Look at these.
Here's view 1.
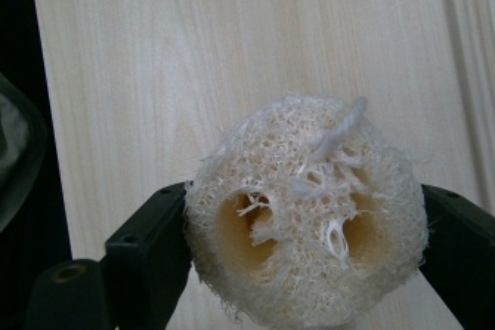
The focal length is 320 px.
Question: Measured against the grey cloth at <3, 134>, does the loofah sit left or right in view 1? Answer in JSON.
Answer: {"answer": "right"}

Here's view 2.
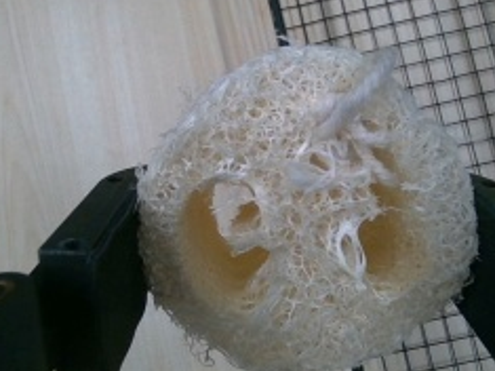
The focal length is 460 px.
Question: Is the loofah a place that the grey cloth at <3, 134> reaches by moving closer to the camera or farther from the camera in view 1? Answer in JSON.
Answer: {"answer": "closer"}

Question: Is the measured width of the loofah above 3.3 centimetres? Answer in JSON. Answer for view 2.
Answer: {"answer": true}

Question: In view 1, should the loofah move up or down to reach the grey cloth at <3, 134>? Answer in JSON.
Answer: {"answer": "up"}

